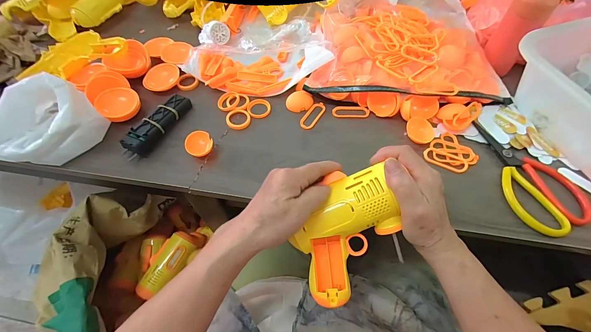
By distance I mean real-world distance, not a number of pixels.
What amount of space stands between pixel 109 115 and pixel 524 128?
0.579 meters

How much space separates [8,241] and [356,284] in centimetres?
90.4

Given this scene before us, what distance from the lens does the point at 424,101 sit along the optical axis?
39.7 centimetres

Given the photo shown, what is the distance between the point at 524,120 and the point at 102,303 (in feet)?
2.705

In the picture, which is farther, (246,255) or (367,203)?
(367,203)

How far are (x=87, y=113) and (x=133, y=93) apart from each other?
2.79 inches

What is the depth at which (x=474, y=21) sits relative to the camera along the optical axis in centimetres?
47.2

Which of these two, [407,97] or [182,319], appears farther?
[407,97]

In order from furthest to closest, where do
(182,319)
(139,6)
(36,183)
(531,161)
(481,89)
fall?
(36,183) > (139,6) > (481,89) > (531,161) > (182,319)

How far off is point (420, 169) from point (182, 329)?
0.260 m

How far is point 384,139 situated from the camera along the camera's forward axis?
1.268ft

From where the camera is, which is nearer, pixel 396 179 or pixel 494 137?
pixel 396 179

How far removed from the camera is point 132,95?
0.403 meters

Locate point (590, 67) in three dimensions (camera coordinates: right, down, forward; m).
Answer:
(0.445, -0.148, 0.411)

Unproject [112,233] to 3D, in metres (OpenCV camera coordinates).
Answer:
(-0.363, 0.135, 0.541)

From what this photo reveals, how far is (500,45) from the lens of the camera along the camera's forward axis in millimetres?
418

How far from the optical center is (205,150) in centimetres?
36.3

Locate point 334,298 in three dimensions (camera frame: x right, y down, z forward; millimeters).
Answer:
(42, 141, 290)

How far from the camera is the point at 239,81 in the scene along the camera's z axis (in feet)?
1.438

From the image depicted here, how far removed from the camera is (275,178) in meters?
0.258

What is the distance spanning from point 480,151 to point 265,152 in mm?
292

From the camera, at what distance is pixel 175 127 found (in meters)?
0.396

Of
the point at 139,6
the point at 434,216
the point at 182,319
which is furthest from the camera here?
the point at 139,6
